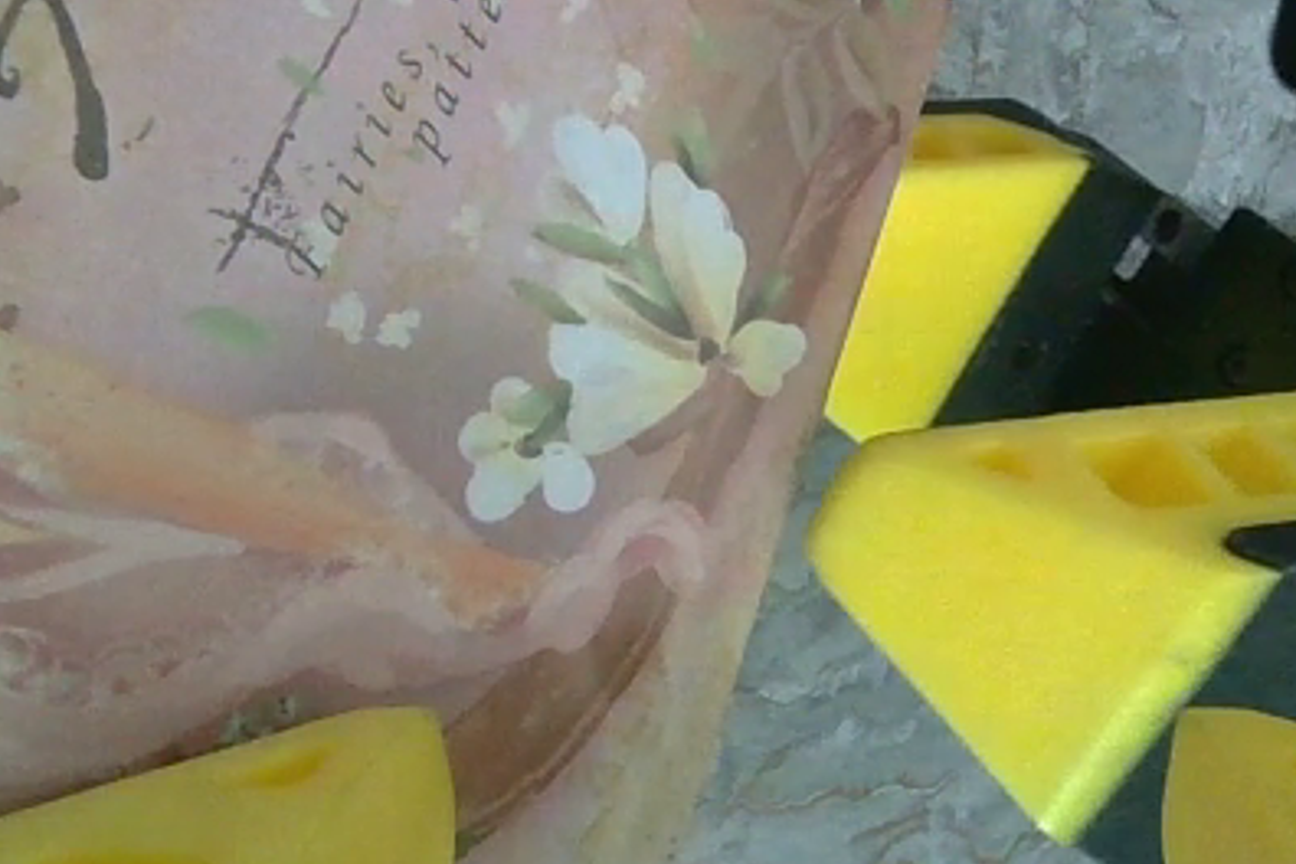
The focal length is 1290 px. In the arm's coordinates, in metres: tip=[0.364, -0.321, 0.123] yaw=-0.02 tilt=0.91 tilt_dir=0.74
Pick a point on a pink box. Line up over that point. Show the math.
Pink box: pixel (148, 495)
Going straight down, the gripper lands at: (613, 732)
Offset right in the image ~ -0.039 m
Offset up in the image ~ 0.020 m
Image right, in the arm's axes = (cos(yaw), sin(yaw)) = (cos(-0.02), sin(-0.02)) = (1.000, -0.020)
Image up, in the arm's axes = (-sin(yaw), cos(yaw)) = (0.020, 1.000)
Move = offset right * image right + offset up * image up = -0.039 * (1.000, -0.020) + 0.020 * (0.020, 1.000) = (-0.039, 0.021) m
Goal = tip + move = (0.364, -0.321) + (-0.039, 0.021) = (0.325, -0.300) m
Distance to move = sqrt((-0.039)**2 + 0.021**2) = 0.044 m
Lined up before the move (within 0.02 m)? 0.044 >= 0.02, so no
